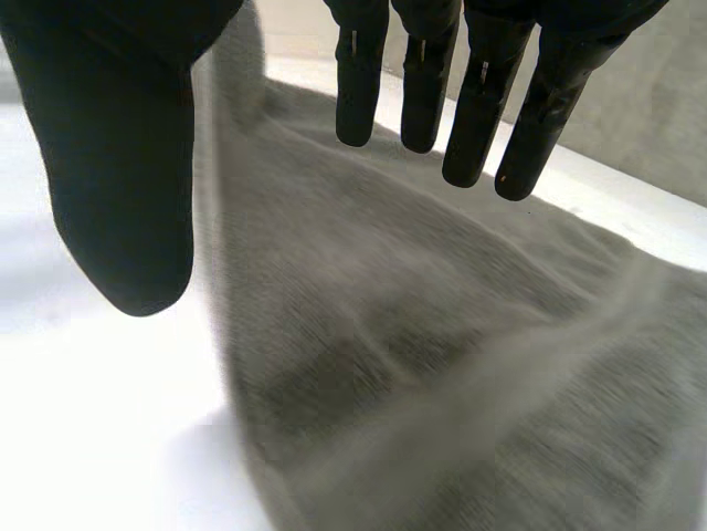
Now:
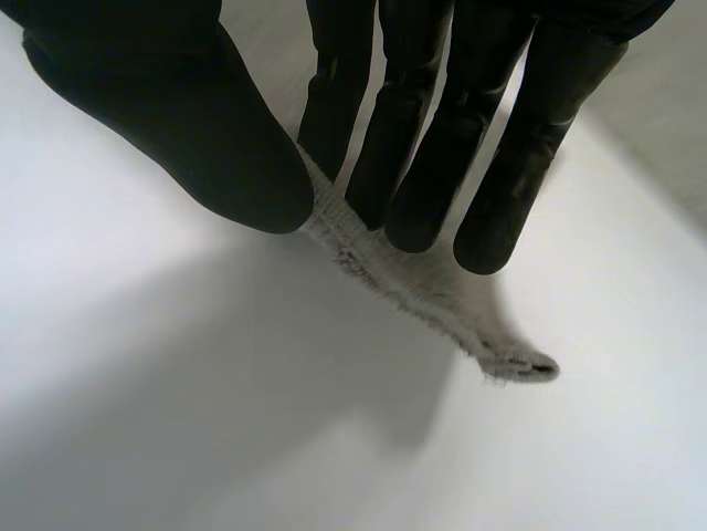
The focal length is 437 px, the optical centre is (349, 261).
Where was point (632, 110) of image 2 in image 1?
out of view
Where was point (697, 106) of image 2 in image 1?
out of view
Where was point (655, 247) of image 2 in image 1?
out of view
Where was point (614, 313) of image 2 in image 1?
out of view
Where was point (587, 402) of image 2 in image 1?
out of view
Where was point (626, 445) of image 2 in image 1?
out of view
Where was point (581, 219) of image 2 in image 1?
out of view
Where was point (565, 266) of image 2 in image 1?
out of view
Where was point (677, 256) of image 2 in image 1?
out of view
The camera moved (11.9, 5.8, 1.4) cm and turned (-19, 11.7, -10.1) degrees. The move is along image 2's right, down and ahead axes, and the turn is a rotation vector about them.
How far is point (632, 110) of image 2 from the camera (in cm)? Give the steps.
Match in image 1: out of view, so can't triangulate
Depth ≈ 55.5 cm
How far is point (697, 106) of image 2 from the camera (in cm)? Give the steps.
Match in image 1: out of view, so can't triangulate
Depth ≈ 51.3 cm
